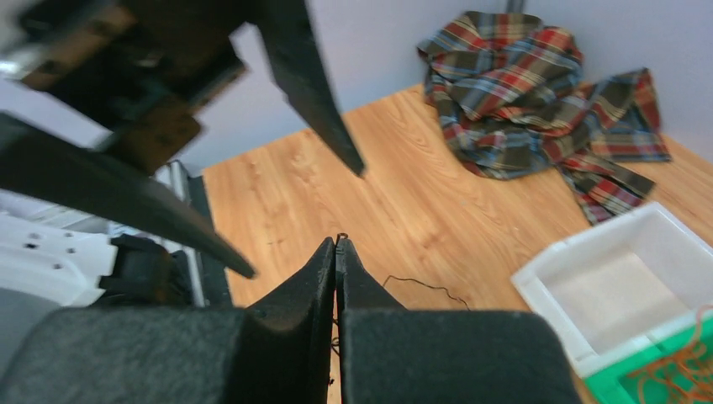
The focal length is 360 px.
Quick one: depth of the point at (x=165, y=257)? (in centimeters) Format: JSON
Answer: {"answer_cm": 41.2}
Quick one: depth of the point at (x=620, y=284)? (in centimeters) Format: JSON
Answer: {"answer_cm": 43.7}
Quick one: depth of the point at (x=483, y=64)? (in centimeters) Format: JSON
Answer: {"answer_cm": 62.7}
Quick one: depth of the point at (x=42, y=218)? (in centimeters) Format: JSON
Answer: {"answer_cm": 61.6}
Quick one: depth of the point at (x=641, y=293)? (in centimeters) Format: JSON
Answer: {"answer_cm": 42.7}
